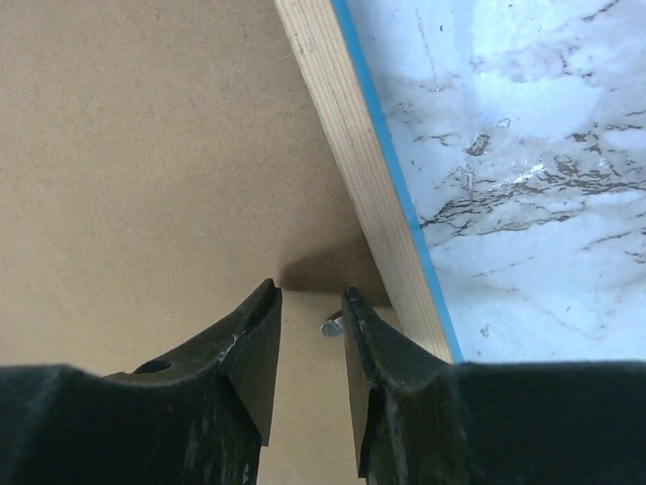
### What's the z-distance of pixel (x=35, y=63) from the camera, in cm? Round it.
14 cm.

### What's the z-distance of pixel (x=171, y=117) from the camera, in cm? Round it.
14 cm.

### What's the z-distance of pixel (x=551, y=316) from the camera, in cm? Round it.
15 cm.

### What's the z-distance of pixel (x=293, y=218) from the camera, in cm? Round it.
14 cm.

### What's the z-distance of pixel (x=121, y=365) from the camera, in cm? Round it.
21 cm.

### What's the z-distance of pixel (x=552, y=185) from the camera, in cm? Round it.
12 cm.

